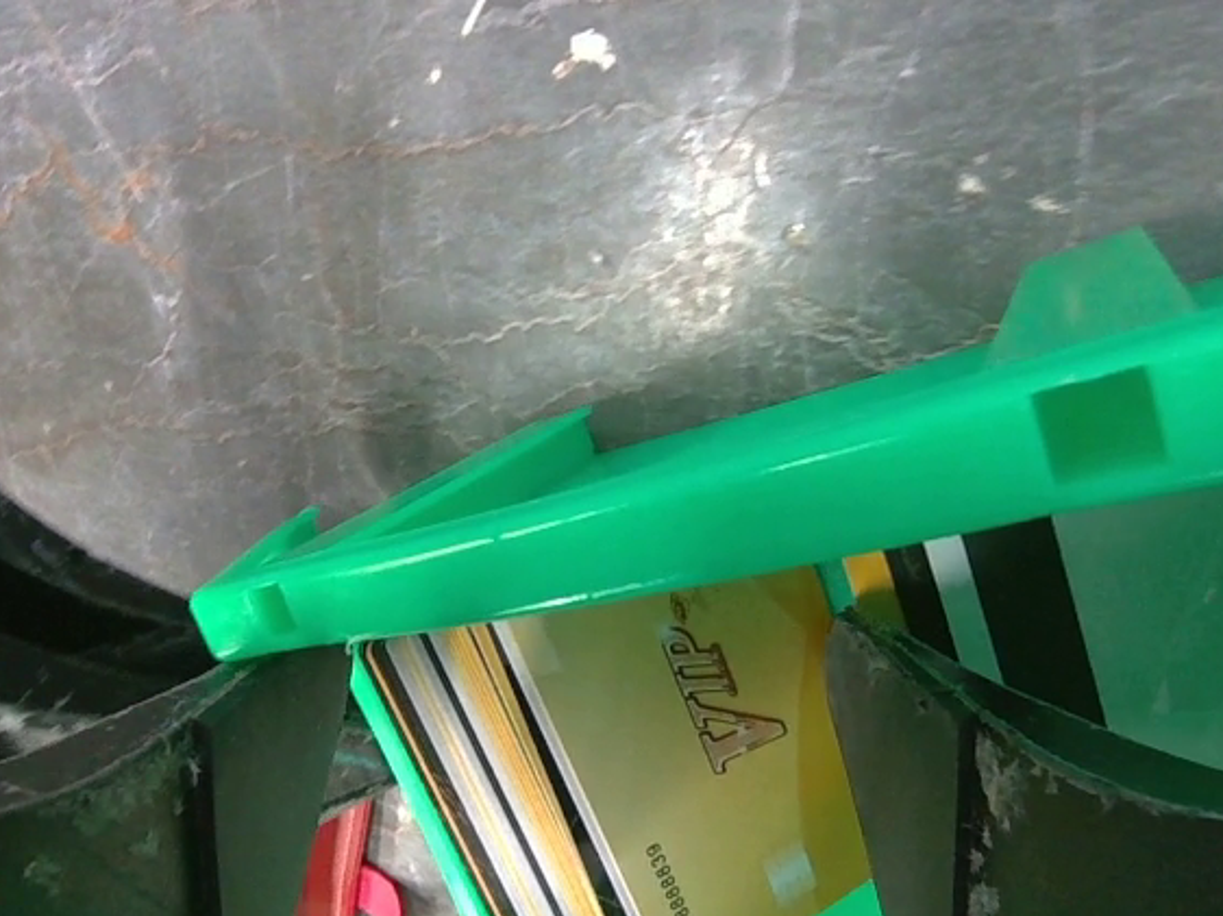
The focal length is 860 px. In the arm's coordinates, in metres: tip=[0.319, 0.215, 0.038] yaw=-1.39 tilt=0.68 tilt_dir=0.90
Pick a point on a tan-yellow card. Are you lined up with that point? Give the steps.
Tan-yellow card: pixel (682, 708)
Going straight down, the gripper lands at: (582, 625)
Error right in the picture: about 0.021 m
Error up in the picture: about -0.006 m
Picture right, in the arm's axes = (cos(yaw), sin(yaw)) = (cos(-1.39), sin(-1.39)) = (0.180, -0.984)
Picture up, in the arm's axes = (-sin(yaw), cos(yaw)) = (0.984, 0.180)
Move = error right * picture right + error up * picture up = 0.021 * (0.180, -0.984) + (-0.006) * (0.984, 0.180) = (-0.002, -0.022) m
Goal = tip + move = (0.319, 0.215) + (-0.002, -0.022) = (0.317, 0.193) m
Length of the move = sqrt((-0.002)^2 + (-0.022)^2) = 0.022 m
Lined up (within 0.02 m)? 0.022 >= 0.02, so no
